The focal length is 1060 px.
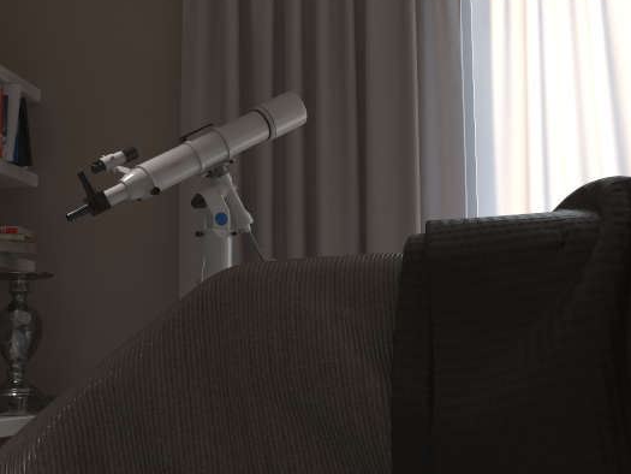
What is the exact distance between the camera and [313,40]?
13.3 feet

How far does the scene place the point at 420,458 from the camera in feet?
2.00

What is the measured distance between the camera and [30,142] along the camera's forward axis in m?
4.25

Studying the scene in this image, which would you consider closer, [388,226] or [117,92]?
[388,226]

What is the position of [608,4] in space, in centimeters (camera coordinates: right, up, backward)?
(111, 89, -388)

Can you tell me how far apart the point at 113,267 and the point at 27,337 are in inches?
17.0

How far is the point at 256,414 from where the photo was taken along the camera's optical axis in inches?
26.5

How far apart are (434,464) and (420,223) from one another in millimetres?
3200

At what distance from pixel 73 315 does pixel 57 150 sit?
0.63 meters

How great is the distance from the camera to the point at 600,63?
3.94 metres

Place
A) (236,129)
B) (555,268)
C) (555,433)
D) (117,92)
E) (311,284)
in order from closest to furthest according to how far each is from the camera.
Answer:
(555,433)
(555,268)
(311,284)
(236,129)
(117,92)

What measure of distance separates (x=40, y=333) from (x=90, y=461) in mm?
3302

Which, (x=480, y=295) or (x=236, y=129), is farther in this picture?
(x=236, y=129)

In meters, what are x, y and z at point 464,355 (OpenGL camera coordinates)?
(0.09, -0.07, -0.64)

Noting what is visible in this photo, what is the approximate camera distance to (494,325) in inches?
25.3

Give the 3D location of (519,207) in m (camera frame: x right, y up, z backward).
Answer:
(0.75, 0.11, -3.83)

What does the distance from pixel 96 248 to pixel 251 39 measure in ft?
3.17

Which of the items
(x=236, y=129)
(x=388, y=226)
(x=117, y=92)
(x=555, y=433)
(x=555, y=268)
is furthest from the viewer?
(x=117, y=92)

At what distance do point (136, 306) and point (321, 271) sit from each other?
3453 millimetres

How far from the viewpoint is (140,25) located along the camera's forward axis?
4244 mm

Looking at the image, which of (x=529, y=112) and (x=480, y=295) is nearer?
(x=480, y=295)

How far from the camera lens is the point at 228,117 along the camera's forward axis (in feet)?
13.0

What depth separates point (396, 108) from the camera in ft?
12.8
